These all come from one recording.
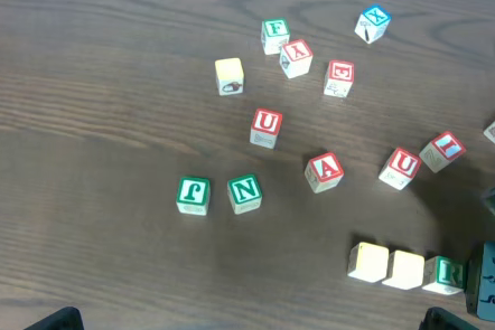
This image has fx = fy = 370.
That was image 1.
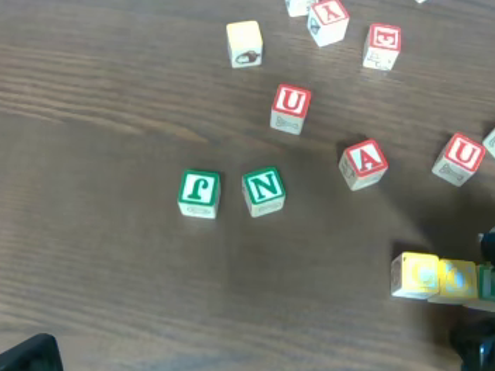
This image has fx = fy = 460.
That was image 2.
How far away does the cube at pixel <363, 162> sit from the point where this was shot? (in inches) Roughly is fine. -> 15 inches
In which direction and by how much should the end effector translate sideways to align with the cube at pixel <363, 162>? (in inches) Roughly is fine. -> 3 inches right
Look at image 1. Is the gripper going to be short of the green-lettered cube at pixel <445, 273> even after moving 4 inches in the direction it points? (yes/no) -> Yes
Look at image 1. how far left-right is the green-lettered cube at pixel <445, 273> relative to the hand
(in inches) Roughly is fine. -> 8 inches right
